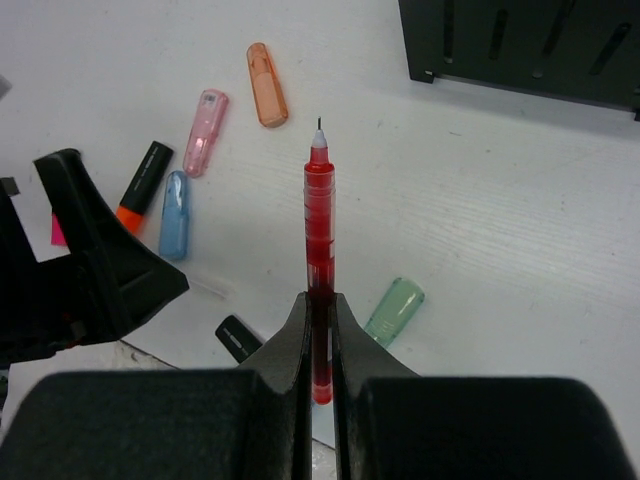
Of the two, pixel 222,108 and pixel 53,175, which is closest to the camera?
pixel 53,175
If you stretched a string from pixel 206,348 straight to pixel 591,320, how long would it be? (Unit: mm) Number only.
311
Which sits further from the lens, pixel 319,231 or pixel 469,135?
pixel 469,135
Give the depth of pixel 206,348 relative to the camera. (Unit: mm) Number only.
357
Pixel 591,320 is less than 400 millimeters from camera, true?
yes
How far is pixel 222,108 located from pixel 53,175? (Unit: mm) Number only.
209
